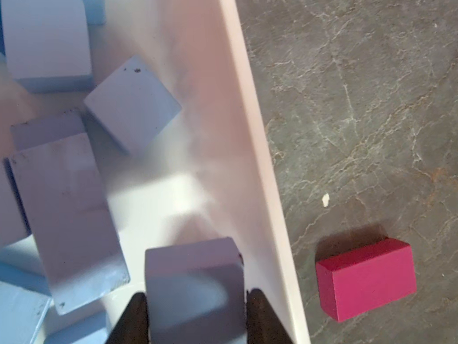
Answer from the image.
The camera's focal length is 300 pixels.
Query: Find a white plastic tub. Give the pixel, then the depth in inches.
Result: (235, 55), 4.0 in
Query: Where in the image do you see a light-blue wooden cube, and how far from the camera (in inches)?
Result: (189, 269), 3.5 in
